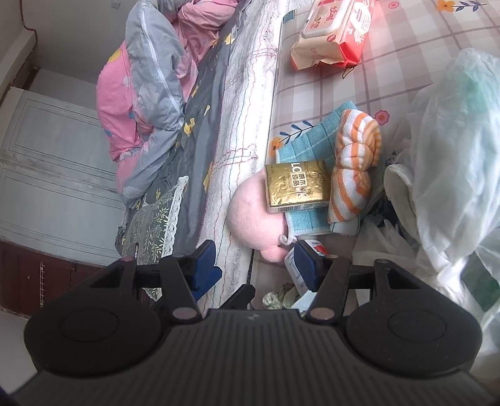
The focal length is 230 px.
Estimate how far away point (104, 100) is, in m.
0.894
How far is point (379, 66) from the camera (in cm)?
25.2
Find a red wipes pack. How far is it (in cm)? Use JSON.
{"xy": [332, 37], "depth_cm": 26.2}
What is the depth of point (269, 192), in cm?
26.0
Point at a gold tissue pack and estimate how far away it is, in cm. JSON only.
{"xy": [296, 185], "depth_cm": 26.0}
